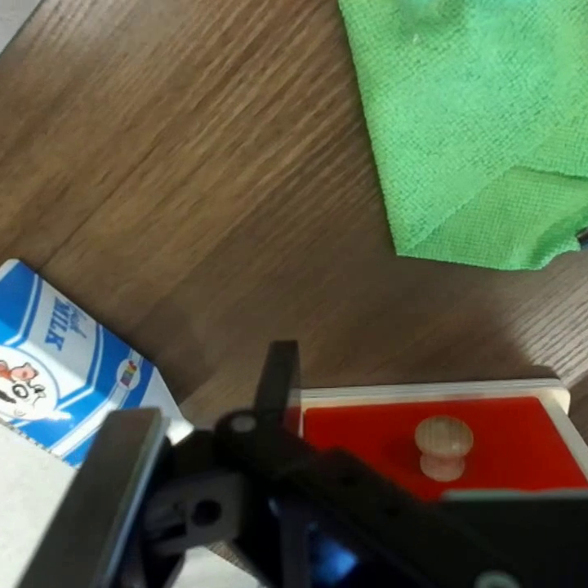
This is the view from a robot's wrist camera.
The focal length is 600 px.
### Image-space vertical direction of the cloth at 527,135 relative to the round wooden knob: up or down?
Up.

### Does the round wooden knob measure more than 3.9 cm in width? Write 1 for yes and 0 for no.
0

